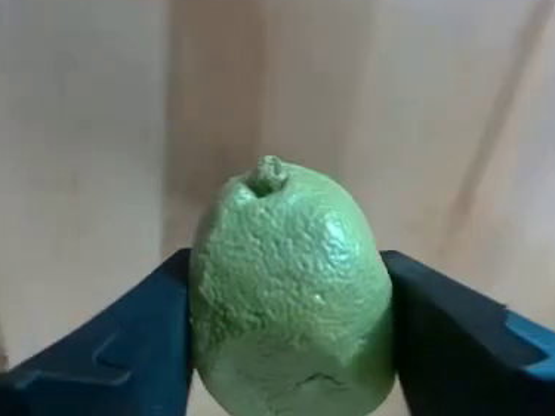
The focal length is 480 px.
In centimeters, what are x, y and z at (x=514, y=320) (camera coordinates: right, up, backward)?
(3.5, -1.7, -7.4)

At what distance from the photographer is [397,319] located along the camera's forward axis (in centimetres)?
9.3

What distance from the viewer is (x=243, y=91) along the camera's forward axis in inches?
4.35

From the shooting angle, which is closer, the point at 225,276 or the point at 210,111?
the point at 225,276

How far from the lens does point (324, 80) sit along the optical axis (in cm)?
11.2

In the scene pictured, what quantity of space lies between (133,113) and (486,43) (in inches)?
3.30

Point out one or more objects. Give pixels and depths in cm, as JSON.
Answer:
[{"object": "lime", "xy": [289, 307], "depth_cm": 8.3}]

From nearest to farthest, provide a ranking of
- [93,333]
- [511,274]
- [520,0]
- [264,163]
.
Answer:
[93,333], [264,163], [520,0], [511,274]

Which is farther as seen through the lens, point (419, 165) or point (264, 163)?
point (419, 165)

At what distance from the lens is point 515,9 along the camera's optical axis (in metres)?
0.111

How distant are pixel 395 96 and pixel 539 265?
82 mm

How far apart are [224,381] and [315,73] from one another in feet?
0.227

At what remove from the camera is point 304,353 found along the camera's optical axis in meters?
0.084

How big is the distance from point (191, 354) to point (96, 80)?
0.203ft

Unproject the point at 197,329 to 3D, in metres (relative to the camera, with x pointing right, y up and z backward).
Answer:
(-0.015, -0.022, -0.087)

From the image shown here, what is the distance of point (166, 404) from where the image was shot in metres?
0.073

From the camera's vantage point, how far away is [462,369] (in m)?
0.073

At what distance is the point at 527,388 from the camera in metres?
0.059
